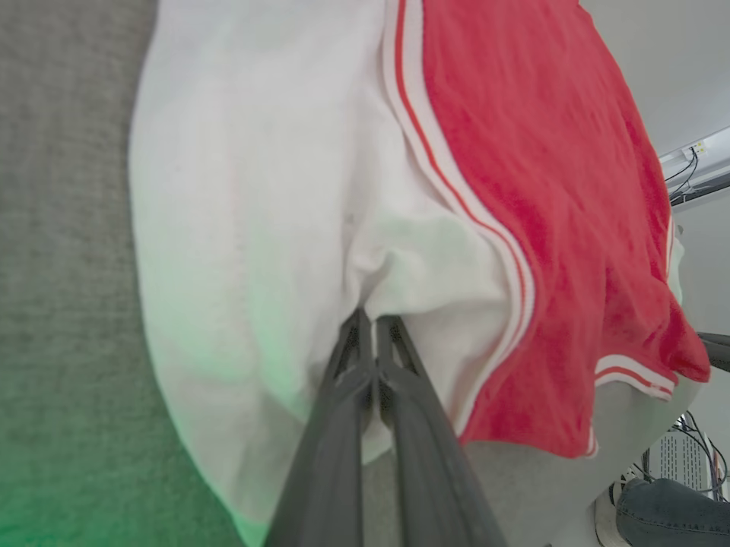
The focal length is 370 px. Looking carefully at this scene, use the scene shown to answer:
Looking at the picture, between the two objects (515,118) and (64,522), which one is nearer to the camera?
(64,522)

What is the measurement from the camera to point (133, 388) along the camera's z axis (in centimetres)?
7.3

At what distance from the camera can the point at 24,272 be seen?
2.48 inches

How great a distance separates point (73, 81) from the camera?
69mm

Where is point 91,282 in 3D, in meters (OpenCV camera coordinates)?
(-0.051, 0.002, 0.070)

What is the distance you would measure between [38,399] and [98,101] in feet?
0.18

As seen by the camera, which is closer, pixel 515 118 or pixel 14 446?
pixel 14 446

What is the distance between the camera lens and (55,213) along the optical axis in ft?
0.22

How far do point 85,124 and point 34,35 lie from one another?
19 mm

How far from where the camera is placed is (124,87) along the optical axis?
7.4 centimetres

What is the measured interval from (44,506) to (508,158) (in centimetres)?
17.0

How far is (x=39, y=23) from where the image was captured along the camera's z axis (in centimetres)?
6.7

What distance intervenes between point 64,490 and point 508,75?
8.04 inches

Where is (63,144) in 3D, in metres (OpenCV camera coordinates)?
(-0.055, -0.024, 0.068)

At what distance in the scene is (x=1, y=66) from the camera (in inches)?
2.50

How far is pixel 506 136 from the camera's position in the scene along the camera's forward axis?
0.16 metres

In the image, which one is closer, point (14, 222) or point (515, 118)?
point (14, 222)

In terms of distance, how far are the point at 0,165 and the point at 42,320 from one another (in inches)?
1.07

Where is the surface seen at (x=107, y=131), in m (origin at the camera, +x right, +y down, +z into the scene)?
(-0.050, -0.028, 0.072)

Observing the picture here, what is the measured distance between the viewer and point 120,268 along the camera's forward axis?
0.07 meters

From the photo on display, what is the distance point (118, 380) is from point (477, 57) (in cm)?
17.0
